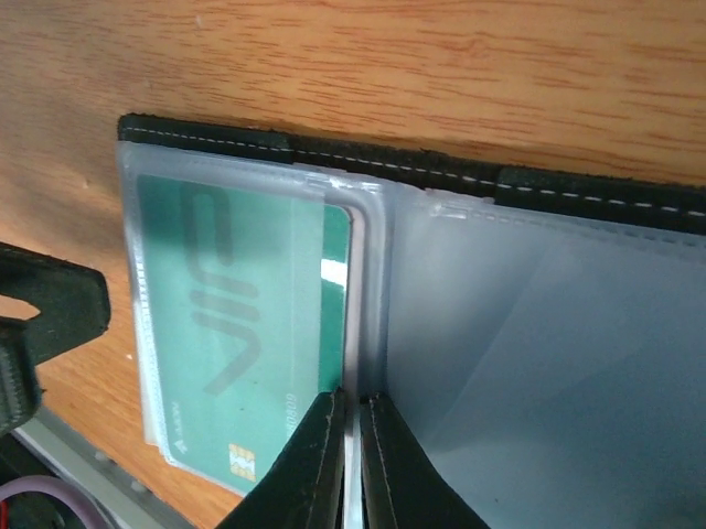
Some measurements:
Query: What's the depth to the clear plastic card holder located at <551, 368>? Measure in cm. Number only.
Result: 7
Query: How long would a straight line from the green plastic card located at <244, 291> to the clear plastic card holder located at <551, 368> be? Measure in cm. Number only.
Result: 6
